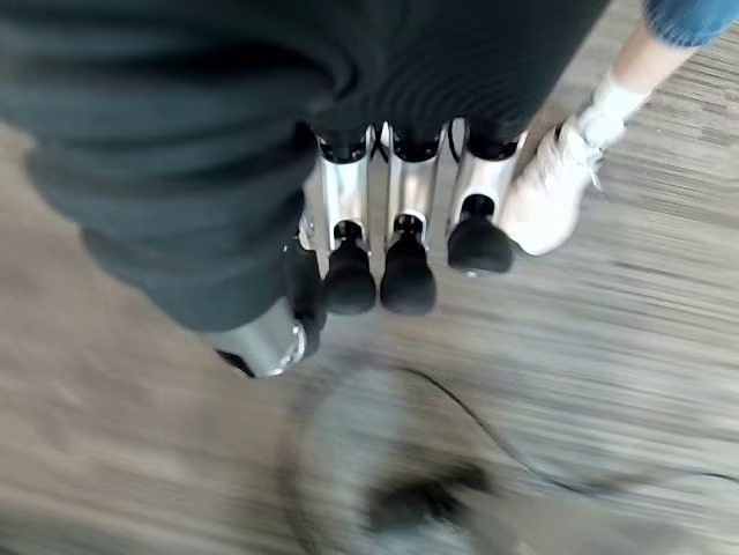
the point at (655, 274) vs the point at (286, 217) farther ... The point at (655, 274).
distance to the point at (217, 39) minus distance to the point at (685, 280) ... -45 centimeters.
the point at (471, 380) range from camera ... 46 centimeters.
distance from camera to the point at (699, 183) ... 55 centimeters.
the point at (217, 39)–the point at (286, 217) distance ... 4 centimeters.
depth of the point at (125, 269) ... 10 centimeters.
